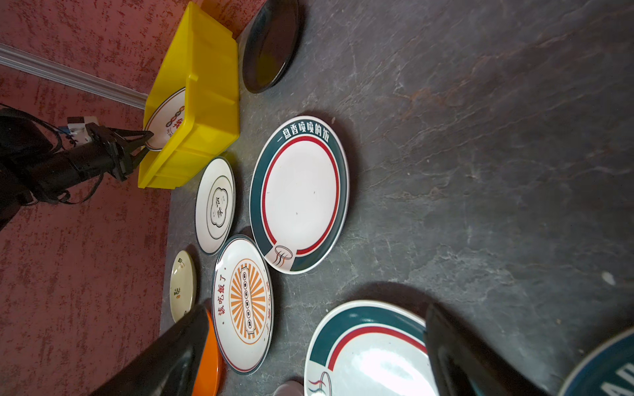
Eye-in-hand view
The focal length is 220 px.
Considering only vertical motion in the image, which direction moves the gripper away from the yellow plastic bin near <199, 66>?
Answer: Down.
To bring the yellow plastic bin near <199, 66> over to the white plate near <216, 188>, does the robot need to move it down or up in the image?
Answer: Down.
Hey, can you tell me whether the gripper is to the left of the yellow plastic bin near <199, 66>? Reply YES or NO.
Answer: NO.
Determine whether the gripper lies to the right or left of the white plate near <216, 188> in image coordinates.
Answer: Right.
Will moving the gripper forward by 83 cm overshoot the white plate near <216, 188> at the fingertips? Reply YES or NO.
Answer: YES.
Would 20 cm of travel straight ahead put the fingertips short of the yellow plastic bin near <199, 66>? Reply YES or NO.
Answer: YES.
